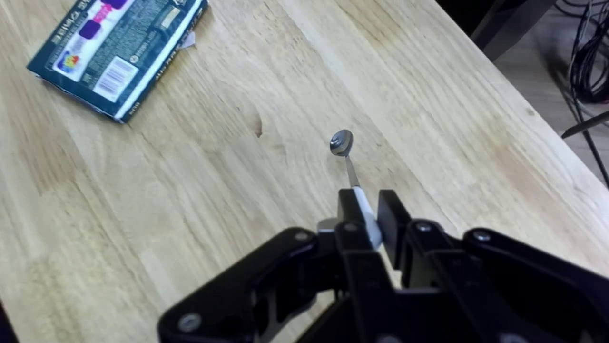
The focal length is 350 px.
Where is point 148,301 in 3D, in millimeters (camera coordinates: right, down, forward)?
(-141, 115, 313)

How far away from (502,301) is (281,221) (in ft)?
0.834

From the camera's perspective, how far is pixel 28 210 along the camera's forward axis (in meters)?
0.334

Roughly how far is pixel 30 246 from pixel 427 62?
426 millimetres

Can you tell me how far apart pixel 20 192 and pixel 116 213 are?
0.099 metres

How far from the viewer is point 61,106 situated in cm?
35.7

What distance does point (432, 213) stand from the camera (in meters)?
0.326

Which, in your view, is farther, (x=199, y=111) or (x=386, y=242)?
(x=199, y=111)

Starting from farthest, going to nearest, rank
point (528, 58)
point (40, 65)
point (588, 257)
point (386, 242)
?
point (528, 58) > point (40, 65) > point (588, 257) > point (386, 242)

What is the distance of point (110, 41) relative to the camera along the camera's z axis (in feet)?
1.114

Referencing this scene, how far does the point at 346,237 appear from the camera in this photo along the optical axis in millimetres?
122

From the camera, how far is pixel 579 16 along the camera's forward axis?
130.6 centimetres

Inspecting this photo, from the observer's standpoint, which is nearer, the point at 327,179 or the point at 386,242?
the point at 386,242

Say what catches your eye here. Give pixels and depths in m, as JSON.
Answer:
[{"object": "plank desk", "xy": [142, 199], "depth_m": 0.334}]

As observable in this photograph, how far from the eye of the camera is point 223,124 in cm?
35.0

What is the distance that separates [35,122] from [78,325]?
0.673ft

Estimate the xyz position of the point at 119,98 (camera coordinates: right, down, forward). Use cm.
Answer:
(-17.7, -7.1, 33.2)

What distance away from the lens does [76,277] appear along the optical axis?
0.319 metres
